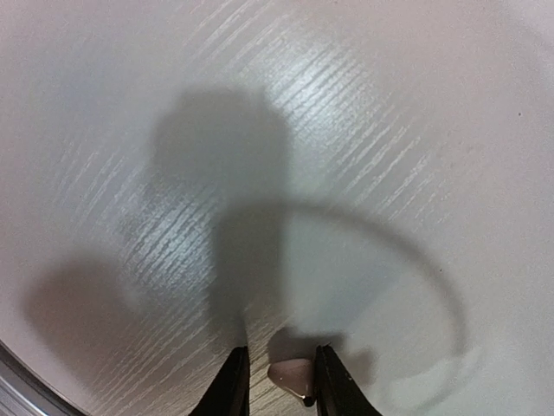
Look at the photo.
At what distance from the camera does the spot at pixel (247, 283) appear? Roughly is fine. Spell it out.

nine centimetres

i need the depth for the spot at pixel (283, 256)
Roughly is fine. Spell it out.

eight centimetres

So how far away from us is the spot at pixel (23, 223) in this picture? Roughly is fine. Spell it out.

eight centimetres

Work out how far the spot at pixel (23, 223) is from the spot at pixel (145, 320). Roughly is fine. Spell it out.

six centimetres

How far is the spot at pixel (247, 283) away from the spot at pixel (389, 240)? Roughly is fine. Spell it out.

four centimetres

